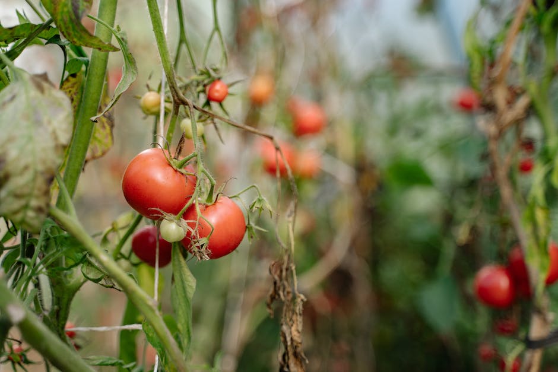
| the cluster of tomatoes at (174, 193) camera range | 26 inches |
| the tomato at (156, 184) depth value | 25 inches |
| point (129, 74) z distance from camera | 26 inches |
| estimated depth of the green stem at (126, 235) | 29 inches |
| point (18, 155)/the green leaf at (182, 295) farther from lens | the green leaf at (182, 295) |
